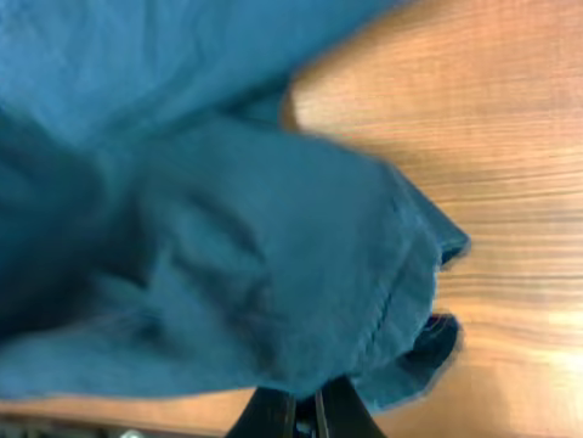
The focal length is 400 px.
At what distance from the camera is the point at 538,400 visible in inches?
10.85

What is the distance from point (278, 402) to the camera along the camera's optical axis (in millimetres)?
64

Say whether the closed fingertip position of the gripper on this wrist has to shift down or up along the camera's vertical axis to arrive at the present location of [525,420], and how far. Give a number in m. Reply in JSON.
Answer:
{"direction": "down", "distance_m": 0.114}

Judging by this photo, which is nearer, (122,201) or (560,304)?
(560,304)

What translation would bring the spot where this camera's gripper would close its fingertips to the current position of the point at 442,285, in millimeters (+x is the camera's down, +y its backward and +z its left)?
(15, -197, -110)

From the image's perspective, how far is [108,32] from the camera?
0.336 meters

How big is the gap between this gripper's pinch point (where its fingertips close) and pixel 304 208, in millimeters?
199

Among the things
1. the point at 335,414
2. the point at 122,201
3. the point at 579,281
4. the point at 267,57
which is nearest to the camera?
the point at 335,414

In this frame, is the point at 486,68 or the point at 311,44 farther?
the point at 311,44

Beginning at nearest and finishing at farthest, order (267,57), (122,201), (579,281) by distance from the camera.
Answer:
(579,281), (267,57), (122,201)

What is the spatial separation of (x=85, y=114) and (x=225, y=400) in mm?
298

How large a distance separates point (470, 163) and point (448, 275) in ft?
0.275

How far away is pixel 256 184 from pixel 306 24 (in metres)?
0.123

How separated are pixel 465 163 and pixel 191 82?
22.5 cm

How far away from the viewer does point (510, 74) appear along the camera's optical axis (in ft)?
0.846

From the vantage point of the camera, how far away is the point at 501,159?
0.267 meters

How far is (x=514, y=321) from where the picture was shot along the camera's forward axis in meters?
0.276

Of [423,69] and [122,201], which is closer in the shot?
[423,69]

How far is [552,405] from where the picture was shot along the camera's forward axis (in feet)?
0.894

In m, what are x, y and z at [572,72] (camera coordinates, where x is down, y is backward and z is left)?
(-0.095, -0.244, -0.183)

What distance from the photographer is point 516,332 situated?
0.276m

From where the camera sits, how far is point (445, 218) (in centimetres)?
28.2

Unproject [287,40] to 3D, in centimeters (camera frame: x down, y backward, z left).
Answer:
(-13.4, -29.6, 0.3)

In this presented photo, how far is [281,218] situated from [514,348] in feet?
0.640

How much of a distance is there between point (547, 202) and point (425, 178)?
0.083m

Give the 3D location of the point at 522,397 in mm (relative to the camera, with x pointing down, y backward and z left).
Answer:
(131, -279, -171)

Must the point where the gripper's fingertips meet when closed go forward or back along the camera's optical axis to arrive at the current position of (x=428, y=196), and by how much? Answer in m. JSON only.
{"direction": "forward", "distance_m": 0.193}
